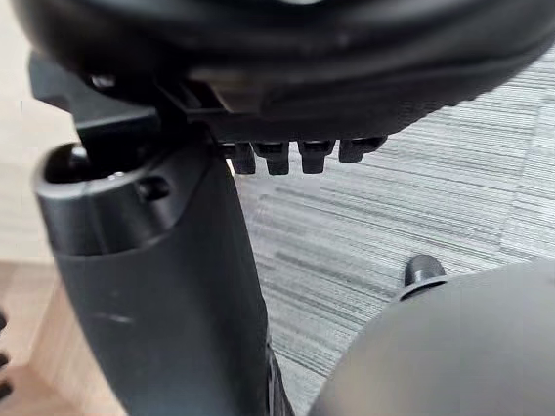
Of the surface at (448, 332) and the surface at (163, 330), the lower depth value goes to the surface at (163, 330).
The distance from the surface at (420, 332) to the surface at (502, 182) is 0.555 m.
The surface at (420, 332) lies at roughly 0.112 m from the camera.
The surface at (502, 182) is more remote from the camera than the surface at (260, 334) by 0.445 m.
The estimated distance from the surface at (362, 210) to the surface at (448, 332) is 0.515 m.
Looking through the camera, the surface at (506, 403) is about 0.080 m away.
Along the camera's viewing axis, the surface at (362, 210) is 0.607 m out.
